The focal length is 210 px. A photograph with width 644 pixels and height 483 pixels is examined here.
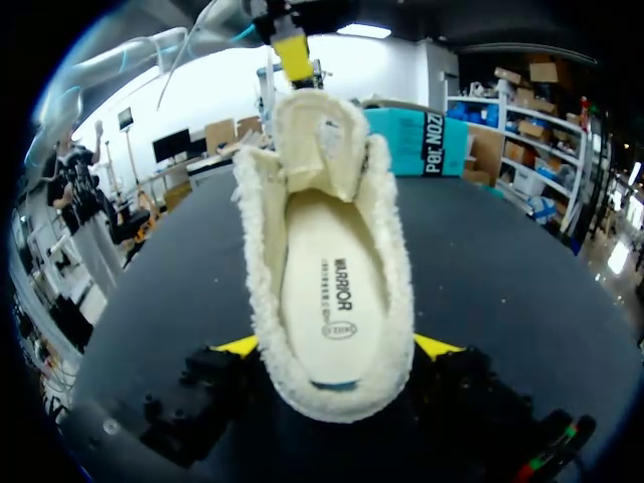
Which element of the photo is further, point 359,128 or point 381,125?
point 381,125

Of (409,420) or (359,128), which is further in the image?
(359,128)

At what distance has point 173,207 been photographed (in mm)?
2183

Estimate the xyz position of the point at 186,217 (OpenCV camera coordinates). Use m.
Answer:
(-0.271, -0.072, 0.307)

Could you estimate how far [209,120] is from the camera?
7.107 feet

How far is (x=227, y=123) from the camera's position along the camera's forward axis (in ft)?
4.332

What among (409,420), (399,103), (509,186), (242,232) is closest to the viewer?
(409,420)

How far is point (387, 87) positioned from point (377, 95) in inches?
12.42

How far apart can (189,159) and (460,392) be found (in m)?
3.253

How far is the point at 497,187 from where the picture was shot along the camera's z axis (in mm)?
1639

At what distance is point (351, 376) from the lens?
0.077 m

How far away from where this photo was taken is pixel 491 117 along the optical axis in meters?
1.690

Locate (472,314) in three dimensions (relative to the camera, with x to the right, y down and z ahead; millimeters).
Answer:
(101, 42, 129)

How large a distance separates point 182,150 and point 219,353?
10.940 ft

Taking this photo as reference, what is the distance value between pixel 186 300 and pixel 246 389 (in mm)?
129

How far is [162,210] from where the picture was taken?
94.87 inches

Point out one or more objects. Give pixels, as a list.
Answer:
- insole (330, 292)

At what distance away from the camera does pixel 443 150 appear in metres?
0.383
